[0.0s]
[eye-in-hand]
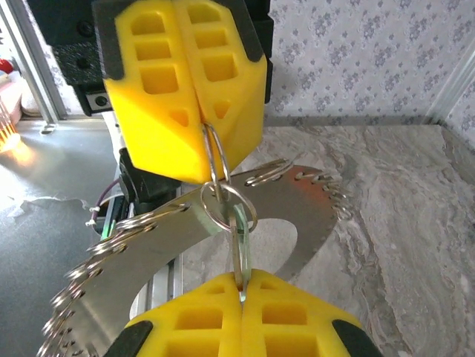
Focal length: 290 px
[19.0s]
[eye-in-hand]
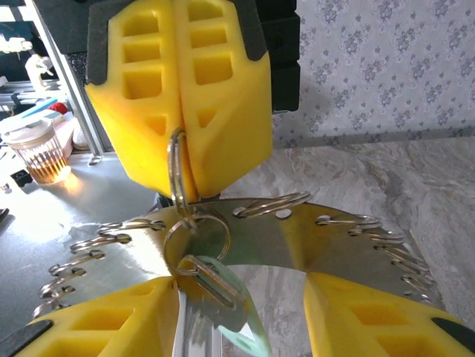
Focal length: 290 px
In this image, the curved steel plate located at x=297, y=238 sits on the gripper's right.
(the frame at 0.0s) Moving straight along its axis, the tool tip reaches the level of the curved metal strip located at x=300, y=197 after 4 centimeters.
